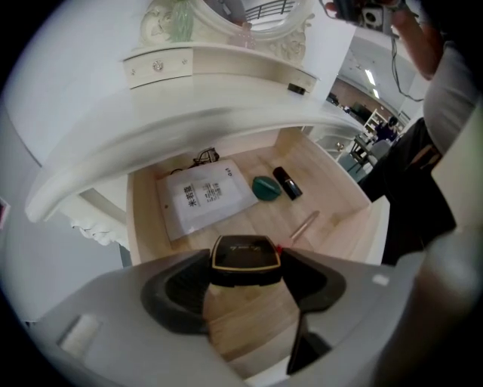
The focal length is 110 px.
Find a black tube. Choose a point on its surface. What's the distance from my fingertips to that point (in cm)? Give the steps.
Where the fingertips would meet: pixel (251, 246), depth ≈ 11.0 cm
Black tube: pixel (287, 184), depth ≈ 22.6 cm
Forward = object depth − fingertip depth = 22.6 − 11.0 = 11.6 cm
Right of the fingertips ≈ 8.2 cm
Down from the fingertips ≈ -7.3 cm
Straight-line distance = √(forward² + right² + down²) = √(11.6² + 8.2² + (-7.3)²) = 16.0 cm
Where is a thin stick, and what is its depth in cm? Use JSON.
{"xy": [303, 224], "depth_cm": 19.5}
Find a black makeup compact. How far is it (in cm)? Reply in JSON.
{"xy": [243, 256], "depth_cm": 10.0}
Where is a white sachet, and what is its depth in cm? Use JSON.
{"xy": [205, 197], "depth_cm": 18.9}
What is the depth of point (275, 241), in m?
0.18
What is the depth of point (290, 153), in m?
0.27
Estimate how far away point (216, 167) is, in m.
0.22
